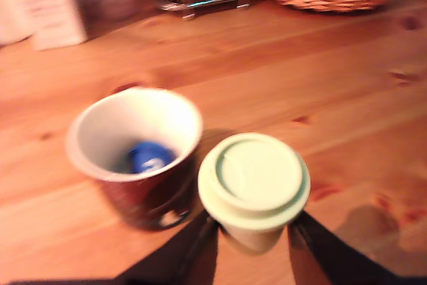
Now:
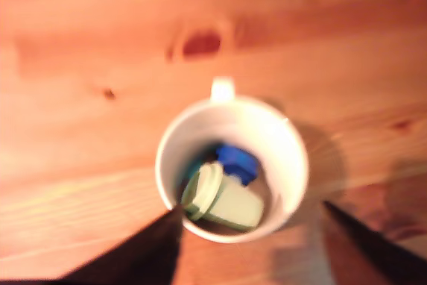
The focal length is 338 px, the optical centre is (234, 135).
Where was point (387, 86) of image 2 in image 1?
[285, 95]
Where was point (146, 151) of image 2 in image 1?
[80, 172]
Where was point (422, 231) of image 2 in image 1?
[337, 189]
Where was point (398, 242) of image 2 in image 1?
[318, 201]
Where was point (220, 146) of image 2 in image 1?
[139, 143]
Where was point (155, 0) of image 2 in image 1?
[86, 69]
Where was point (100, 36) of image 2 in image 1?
[38, 98]
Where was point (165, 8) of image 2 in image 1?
[95, 73]
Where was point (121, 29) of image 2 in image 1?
[57, 91]
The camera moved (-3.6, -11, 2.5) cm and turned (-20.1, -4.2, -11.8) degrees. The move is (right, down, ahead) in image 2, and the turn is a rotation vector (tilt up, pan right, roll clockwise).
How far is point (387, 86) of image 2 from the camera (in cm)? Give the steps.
In image 1: (285, 95)
Lens distortion: small
Corrected for the turn = (285, 95) rotated by (20.1, 4.2, 11.8) degrees = (339, -21)
Disparity in y = -21 - 86 = -107 px
Pixels from centre = -21 - 135 = -156 px
Depth = (focal length × move down - pixels from centre × move ahead) / disparity = (338 × (-11) - (-156) × 2.5) / (-107) = (-3718 - (-390)) / (-107) = -3328 / (-107) = 31.1 cm
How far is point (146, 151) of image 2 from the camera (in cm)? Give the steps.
In image 1: (80, 172)
Lens distortion: small
Corrected for the turn = (80, 172) rotated by (20.1, 4.2, 11.8) degrees = (112, 22)
Disparity in y = 22 - 151 = -129 px
Pixels from centre = 22 - 135 = -113 px
Depth = (focal length × move down - pixels from centre × move ahead) / disparity = (338 × (-11) - (-113) × 2.5) / (-129) = (-3718 - (-282.5)) / (-129) = -3435.5 / (-129) = 26.6 cm
